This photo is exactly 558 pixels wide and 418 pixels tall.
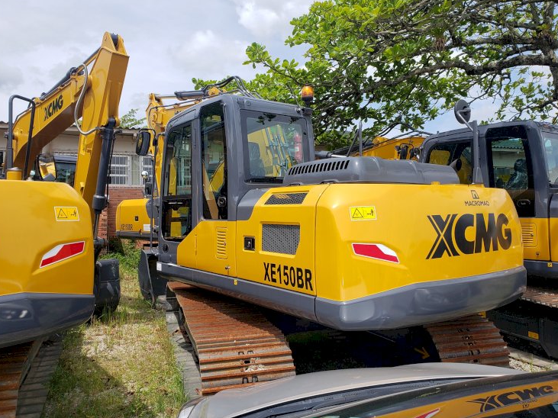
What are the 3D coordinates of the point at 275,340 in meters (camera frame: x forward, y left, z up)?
(3.80, 0.02, -1.05)

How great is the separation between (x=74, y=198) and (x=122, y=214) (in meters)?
7.74

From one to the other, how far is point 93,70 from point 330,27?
3.21m

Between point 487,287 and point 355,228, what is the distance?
1164 millimetres

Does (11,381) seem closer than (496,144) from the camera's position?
Yes

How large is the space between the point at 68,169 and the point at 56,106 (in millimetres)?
5226

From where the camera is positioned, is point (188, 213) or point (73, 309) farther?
point (188, 213)

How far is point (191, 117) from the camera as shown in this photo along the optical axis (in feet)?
15.5

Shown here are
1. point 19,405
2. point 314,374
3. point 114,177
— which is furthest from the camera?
point 114,177

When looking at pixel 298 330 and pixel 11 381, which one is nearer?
pixel 11 381

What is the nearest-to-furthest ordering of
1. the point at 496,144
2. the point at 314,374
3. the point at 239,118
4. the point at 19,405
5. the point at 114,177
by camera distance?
the point at 314,374 < the point at 19,405 < the point at 239,118 < the point at 496,144 < the point at 114,177

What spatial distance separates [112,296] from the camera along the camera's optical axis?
6.45 meters

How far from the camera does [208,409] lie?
2283 millimetres

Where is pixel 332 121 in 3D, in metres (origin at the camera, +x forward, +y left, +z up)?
(8.07, -0.91, 1.49)

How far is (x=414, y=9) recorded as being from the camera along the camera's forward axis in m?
6.52

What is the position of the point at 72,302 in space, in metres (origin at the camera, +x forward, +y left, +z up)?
(3.06, 1.33, -0.60)

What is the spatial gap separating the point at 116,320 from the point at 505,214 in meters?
4.98

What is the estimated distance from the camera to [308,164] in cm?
377

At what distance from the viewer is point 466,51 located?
827 cm

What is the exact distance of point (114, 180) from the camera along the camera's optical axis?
15.7m

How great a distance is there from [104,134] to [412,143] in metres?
4.66

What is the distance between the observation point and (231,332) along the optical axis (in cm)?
389

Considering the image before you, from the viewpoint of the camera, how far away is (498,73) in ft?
28.0
